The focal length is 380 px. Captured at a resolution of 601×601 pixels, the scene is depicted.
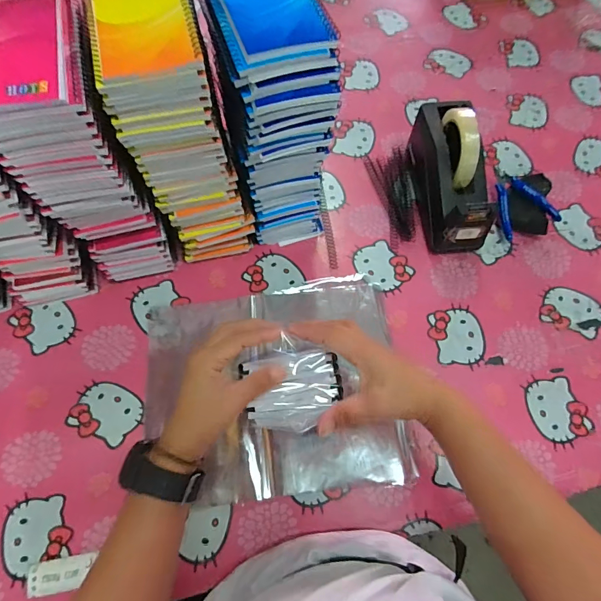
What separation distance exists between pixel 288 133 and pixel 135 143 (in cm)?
14.8

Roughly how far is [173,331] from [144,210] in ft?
0.529

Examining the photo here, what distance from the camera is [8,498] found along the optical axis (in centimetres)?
44.3

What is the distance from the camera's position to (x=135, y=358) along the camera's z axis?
20.05 inches

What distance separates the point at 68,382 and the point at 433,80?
77.7cm

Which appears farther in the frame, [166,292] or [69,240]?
[166,292]

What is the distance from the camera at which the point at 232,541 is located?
426 mm

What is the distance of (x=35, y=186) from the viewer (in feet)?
1.257

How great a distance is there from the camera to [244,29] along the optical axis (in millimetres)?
337

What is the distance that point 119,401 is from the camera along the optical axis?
1.600 ft

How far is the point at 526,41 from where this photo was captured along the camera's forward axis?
764 millimetres

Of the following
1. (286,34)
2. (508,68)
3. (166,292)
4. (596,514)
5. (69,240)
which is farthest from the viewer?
(596,514)

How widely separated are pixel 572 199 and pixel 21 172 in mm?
737

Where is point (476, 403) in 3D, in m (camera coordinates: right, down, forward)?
(0.228, 0.133, 0.484)

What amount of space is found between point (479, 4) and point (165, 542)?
41.80 inches

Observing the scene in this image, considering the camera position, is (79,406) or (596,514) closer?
(79,406)

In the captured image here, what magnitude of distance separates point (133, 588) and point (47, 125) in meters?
0.373

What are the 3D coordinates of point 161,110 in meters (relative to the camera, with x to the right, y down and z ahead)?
(-0.124, -0.169, 0.352)

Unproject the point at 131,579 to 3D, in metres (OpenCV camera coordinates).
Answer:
(-0.126, 0.209, 0.282)

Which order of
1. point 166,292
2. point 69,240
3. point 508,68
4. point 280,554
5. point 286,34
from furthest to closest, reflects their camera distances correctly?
point 508,68 → point 166,292 → point 69,240 → point 280,554 → point 286,34

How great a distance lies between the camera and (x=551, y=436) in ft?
1.550

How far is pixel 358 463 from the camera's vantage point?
1.500 ft

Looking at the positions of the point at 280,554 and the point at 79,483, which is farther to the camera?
the point at 79,483
